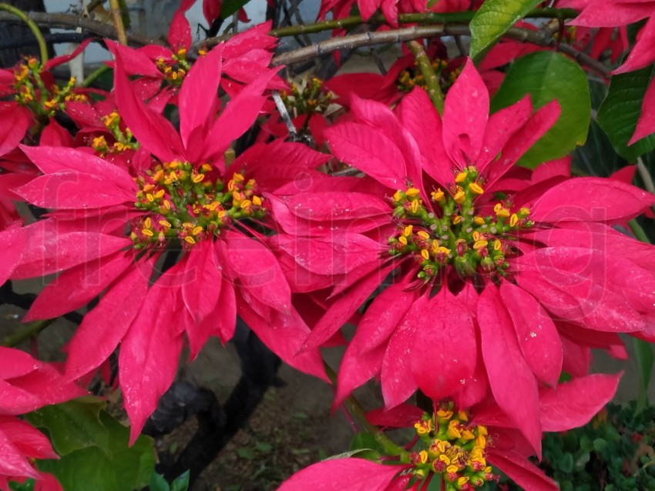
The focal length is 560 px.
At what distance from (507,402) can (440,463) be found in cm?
7

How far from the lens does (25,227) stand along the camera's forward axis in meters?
0.28

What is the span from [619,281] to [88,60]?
5.43 feet

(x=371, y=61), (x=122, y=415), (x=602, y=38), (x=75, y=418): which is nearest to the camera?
(x=75, y=418)

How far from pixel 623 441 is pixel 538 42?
46cm

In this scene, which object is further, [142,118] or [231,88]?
[231,88]

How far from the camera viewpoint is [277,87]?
340mm

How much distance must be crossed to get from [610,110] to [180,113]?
11.0 inches

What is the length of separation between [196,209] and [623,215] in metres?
0.22

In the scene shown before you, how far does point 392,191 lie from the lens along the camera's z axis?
305 millimetres

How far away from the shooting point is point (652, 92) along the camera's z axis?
1.05 feet

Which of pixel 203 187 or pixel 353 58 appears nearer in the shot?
pixel 203 187

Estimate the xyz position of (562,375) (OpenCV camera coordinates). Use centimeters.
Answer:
(21, 12, 50)

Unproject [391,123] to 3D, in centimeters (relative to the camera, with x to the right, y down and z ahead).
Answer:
(3, -6, 29)

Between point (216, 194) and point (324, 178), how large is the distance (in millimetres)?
61

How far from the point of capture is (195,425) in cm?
101

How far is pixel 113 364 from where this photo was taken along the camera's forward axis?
84 centimetres

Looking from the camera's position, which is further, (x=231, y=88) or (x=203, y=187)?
(x=231, y=88)

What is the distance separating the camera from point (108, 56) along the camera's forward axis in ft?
4.54

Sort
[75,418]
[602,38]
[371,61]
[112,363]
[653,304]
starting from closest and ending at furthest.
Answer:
[653,304], [75,418], [602,38], [112,363], [371,61]

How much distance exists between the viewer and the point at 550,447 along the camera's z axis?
620mm

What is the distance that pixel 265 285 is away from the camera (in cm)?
26

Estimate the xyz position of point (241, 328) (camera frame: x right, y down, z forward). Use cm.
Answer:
(-10, 10, 68)
